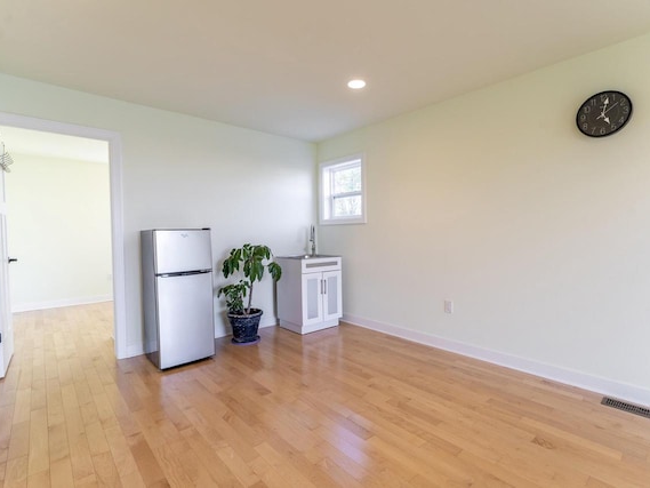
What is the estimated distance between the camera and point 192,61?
8.31ft

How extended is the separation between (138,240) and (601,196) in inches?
159

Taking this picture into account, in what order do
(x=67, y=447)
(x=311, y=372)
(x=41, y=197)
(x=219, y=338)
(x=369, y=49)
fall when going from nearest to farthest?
(x=67, y=447) → (x=369, y=49) → (x=311, y=372) → (x=219, y=338) → (x=41, y=197)

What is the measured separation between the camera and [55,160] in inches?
225

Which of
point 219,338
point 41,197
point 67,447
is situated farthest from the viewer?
point 41,197

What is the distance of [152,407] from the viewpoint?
237 centimetres

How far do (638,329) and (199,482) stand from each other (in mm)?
2906

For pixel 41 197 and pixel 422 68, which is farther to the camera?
pixel 41 197

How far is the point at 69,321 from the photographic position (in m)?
4.80

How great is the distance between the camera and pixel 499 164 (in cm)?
291

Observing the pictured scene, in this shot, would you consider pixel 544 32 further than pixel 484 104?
No

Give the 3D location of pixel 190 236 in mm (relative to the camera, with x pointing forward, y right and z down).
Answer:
(3181, -1267, -75)

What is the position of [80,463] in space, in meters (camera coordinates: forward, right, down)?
(1.80, -1.29, 1.16)

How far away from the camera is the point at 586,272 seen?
2457 mm

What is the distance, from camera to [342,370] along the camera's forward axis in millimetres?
2911

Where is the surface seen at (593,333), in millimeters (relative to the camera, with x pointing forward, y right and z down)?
(2436, 2015, 668)

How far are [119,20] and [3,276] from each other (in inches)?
105

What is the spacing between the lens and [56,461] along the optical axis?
1828 mm

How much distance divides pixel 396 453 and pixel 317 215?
3.51 m

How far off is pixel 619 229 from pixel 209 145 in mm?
3912

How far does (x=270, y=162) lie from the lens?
14.5ft

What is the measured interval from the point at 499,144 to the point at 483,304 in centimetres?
146

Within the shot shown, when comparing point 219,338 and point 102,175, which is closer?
point 219,338
